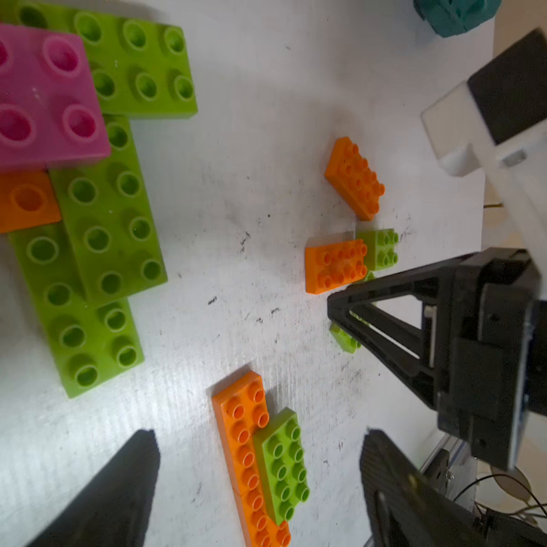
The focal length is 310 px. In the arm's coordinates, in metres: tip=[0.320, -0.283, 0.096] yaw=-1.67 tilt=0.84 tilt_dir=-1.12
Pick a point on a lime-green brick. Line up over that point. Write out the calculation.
Lime-green brick: at (136, 52)
Spot straight below the gripper: (151, 373)
Error right in the picture ≈ -0.015 m
Error up in the picture ≈ 0.125 m
Picture right, in the arm's axes = (cos(yaw), sin(yaw)) = (cos(-1.67), sin(-1.67)) = (-0.099, -0.995)
Picture up, in the arm's axes = (-sin(yaw), cos(yaw)) = (0.995, -0.099)
Move = error right * picture right + error up * picture up = -0.015 * (-0.099, -0.995) + 0.125 * (0.995, -0.099) = (0.126, 0.003) m
New position = tip + move = (0.320, -0.283) + (0.126, 0.003) = (0.446, -0.280) m
Length of the move = sqrt(0.126^2 + 0.003^2) = 0.126 m
Lined up before the move (within 0.02 m)? 0.126 >= 0.02, so no
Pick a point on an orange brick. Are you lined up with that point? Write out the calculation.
Orange brick: at (351, 177)
Spot straight below the gripper: (151, 373)
Error right in the picture ≈ 0.147 m
Error up in the picture ≈ 0.108 m
Picture right, in the arm's axes = (cos(yaw), sin(yaw)) = (cos(-1.67), sin(-1.67)) = (-0.099, -0.995)
Picture up, in the arm's axes = (-sin(yaw), cos(yaw)) = (0.995, -0.099)
Move = error right * picture right + error up * picture up = 0.147 * (-0.099, -0.995) + 0.108 * (0.995, -0.099) = (0.093, -0.157) m
New position = tip + move = (0.320, -0.283) + (0.093, -0.157) = (0.413, -0.440) m
Length of the move = sqrt(0.093^2 + (-0.157)^2) = 0.182 m
Lined up (within 0.02 m)? 0.182 >= 0.02, so no
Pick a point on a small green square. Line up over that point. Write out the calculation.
Small green square: at (278, 449)
Spot straight below the gripper: (151, 373)
Error right in the picture ≈ 0.070 m
Error up in the picture ≈ -0.058 m
Picture right, in the arm's axes = (cos(yaw), sin(yaw)) = (cos(-1.67), sin(-1.67)) = (-0.099, -0.995)
Picture up, in the arm's axes = (-sin(yaw), cos(yaw)) = (0.995, -0.099)
Move = error right * picture right + error up * picture up = 0.070 * (-0.099, -0.995) + (-0.058) * (0.995, -0.099) = (-0.065, -0.064) m
New position = tip + move = (0.320, -0.283) + (-0.065, -0.064) = (0.255, -0.347) m
Length of the move = sqrt((-0.065)^2 + (-0.064)^2) = 0.091 m
Lined up before the move (within 0.02 m)? 0.091 >= 0.02, so no
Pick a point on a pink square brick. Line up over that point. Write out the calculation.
Pink square brick: at (20, 69)
Spot straight below the gripper: (151, 373)
Error right in the picture ≈ -0.052 m
Error up in the picture ≈ 0.100 m
Picture right, in the arm's axes = (cos(yaw), sin(yaw)) = (cos(-1.67), sin(-1.67)) = (-0.099, -0.995)
Picture up, in the arm's axes = (-sin(yaw), cos(yaw)) = (0.995, -0.099)
Move = error right * picture right + error up * picture up = -0.052 * (-0.099, -0.995) + 0.100 * (0.995, -0.099) = (0.105, 0.042) m
New position = tip + move = (0.320, -0.283) + (0.105, 0.042) = (0.425, -0.241) m
Length of the move = sqrt(0.105^2 + 0.042^2) = 0.113 m
Lined up before the move (within 0.02 m)? 0.113 >= 0.02, so no
